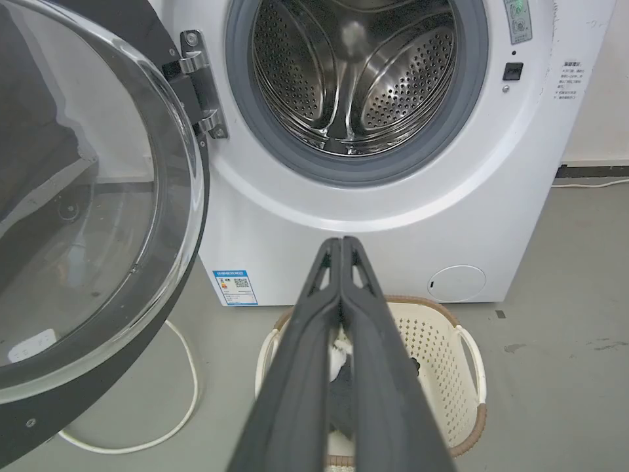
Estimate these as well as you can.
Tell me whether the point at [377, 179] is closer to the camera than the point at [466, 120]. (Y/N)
N
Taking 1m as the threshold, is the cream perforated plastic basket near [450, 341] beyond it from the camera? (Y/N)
N
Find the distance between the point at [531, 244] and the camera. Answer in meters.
approx. 0.792m
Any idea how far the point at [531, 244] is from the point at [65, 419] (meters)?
approx. 0.957m
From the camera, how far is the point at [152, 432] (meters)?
approx. 0.575m
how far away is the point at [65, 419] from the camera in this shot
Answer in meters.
approx. 0.340m
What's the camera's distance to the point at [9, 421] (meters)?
approx. 0.297m
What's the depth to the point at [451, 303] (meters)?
approx. 0.693m
